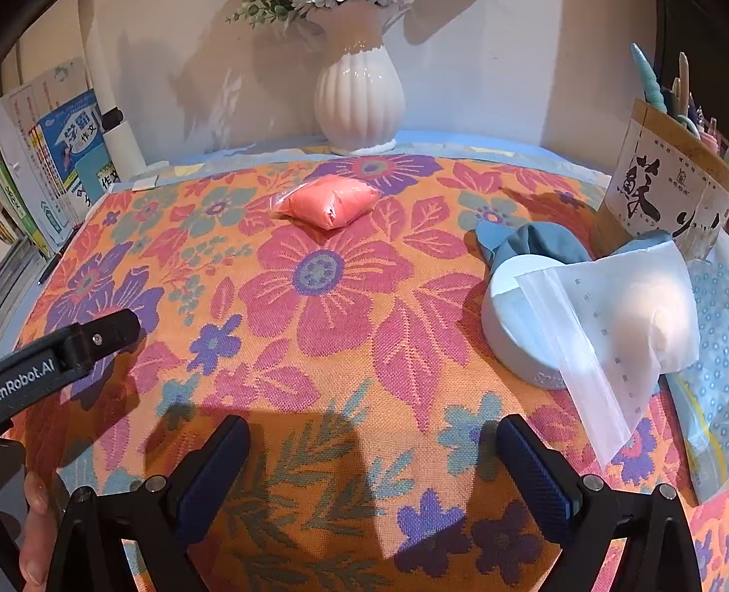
Q: For this image, determine the depth of the surface at (407, 229). In cm, please.
A: around 19.3 centimetres
Q: Would you say the surface at (236, 154) or the surface at (153, 499) is farther from the camera?
A: the surface at (236, 154)
Q: Please determine how far apart the surface at (273, 246) and the surface at (407, 229) are. In cm, please.
A: around 8.7 centimetres
Q: Taking the surface at (220, 413) as the closer one, how much farther is the surface at (273, 246) in cm?
A: around 7.6 centimetres
